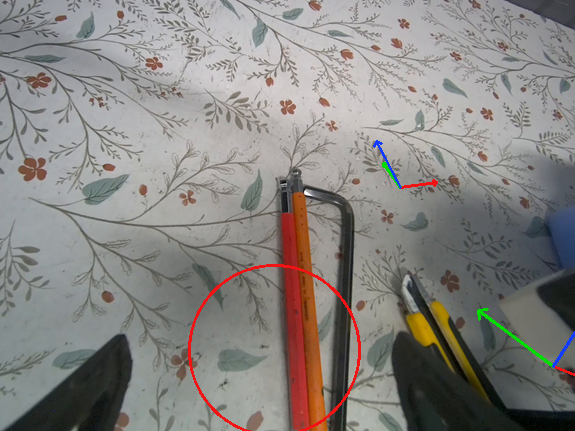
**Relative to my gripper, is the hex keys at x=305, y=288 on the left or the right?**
right

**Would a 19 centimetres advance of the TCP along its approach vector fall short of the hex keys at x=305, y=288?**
no

